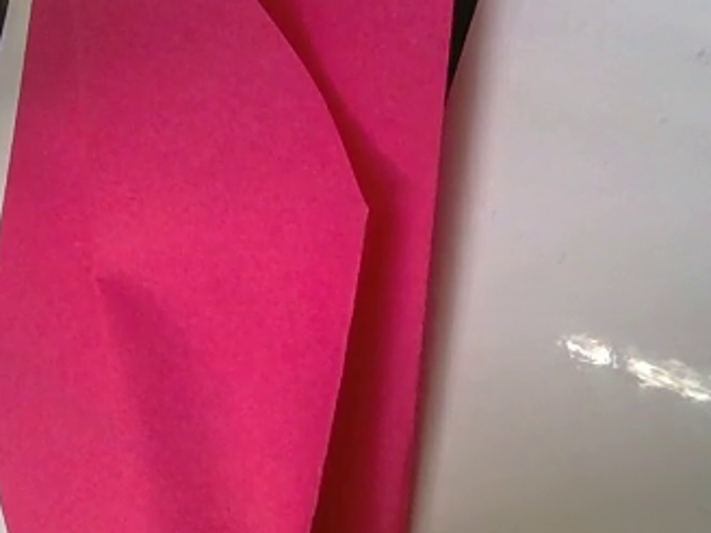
1. In terms of distance to the camera, which is greater: point (72, 59) or the paper at (211, 248)?
Point (72, 59)
2. From the camera, how far is point (397, 486)?
3.5 inches
3. What distance is point (644, 74) from the camera at?
3.2 inches
4. I'm checking: point (406, 44) further than 2 inches from the camera? Return a boolean.
True
5. Point (549, 133) is how far from the camera?
3.4 inches
